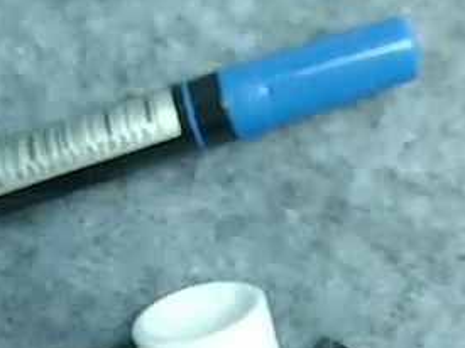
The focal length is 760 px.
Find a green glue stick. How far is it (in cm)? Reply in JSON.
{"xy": [205, 340], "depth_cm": 10.2}
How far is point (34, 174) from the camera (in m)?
0.104
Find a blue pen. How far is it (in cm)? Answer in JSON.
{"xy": [246, 100], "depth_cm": 10.1}
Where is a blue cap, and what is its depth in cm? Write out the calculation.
Pixel: (288, 87)
Endpoints: (226, 106), (416, 46)
Apparent size = √((416 - 226)² + (106 - 46)²) = 199 px
Real size ≈ 2.6 cm
Depth = focal length · real size / apparent size = 760 · 2.6 / 199 = 9.9 cm
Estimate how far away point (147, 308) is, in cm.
11.9
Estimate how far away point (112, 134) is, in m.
0.103
